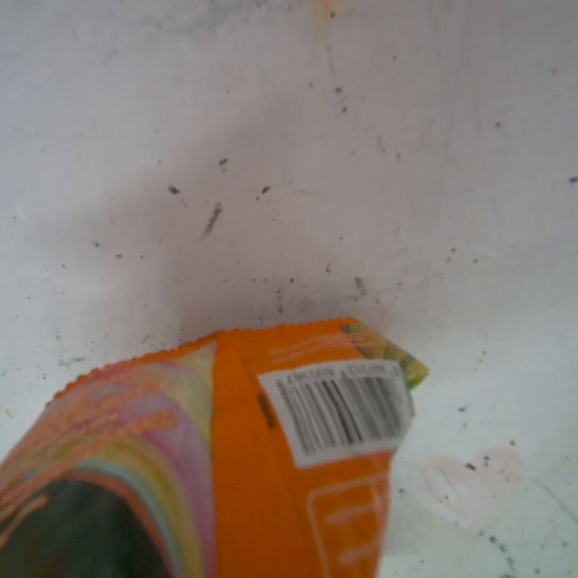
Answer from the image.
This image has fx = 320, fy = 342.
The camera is 10.1 cm above the work surface.
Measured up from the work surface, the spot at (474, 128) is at 0.0 cm.
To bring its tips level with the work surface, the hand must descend 2.3 cm.
